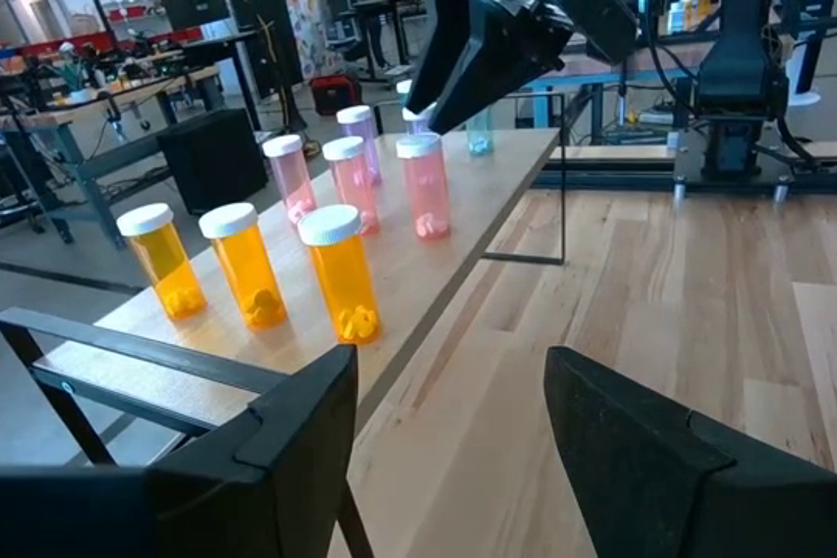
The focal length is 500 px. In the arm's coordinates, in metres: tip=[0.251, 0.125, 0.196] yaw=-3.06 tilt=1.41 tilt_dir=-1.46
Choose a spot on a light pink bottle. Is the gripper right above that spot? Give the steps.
Light pink bottle: pixel (344, 149)
Going straight down, the gripper lands: below the picture
Offset right in the picture ≈ -0.059 m
Offset up in the picture ≈ 0.241 m
Picture right, in the arm's axes = (cos(yaw), sin(yaw)) = (cos(-3.06), sin(-3.06)) = (-0.997, -0.082)
Picture up, in the arm's axes = (-sin(yaw), cos(yaw)) = (0.082, -0.997)
Move = offset right × picture right + offset up × picture up = -0.059 × (-0.997, -0.082) + 0.241 × (0.082, -0.997) = (0.079, -0.235) m
Goal = tip + move = (0.251, 0.125) + (0.079, -0.235) = (0.330, -0.110) m
Distance to move = √(0.079² + (-0.235)²) = 0.248 m
Lined up (within 0.02 m)? 0.248 ≥ 0.02, so no
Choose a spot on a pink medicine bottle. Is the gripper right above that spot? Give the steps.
Pink medicine bottle: pixel (355, 118)
Going straight down, the gripper lands: below the picture
Offset right in the picture ≈ -0.060 m
Offset up in the picture ≈ 0.329 m
Picture right, in the arm's axes = (cos(yaw), sin(yaw)) = (cos(-3.06), sin(-3.06)) = (-0.997, -0.082)
Picture up, in the arm's axes = (-sin(yaw), cos(yaw)) = (0.082, -0.997)
Move = offset right × picture right + offset up × picture up = -0.060 × (-0.997, -0.082) + 0.329 × (0.082, -0.997) = (0.087, -0.323) m
Goal = tip + move = (0.251, 0.125) + (0.087, -0.323) = (0.338, -0.198) m
Distance to move = √(0.087² + (-0.323)²) = 0.335 m
Lined up (within 0.02 m)? 0.335 ≥ 0.02, so no
